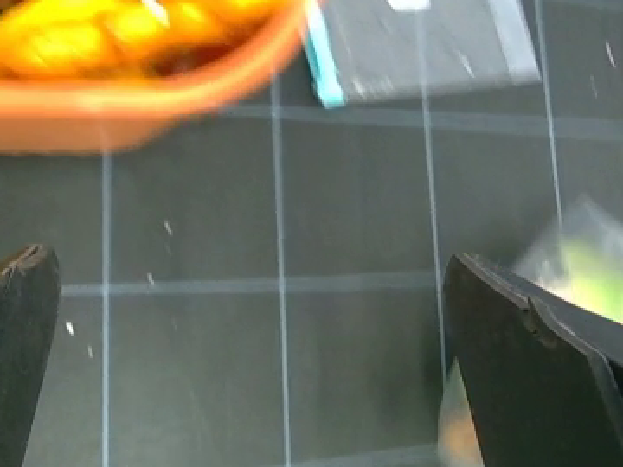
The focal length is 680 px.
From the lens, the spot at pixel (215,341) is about 39.6 cm away.
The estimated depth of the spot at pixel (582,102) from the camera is 51.7 cm.
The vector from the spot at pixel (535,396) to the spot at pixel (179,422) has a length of 30.8 cm.
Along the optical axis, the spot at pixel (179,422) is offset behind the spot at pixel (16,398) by 26.1 cm.
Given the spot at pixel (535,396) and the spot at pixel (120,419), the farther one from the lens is the spot at pixel (120,419).
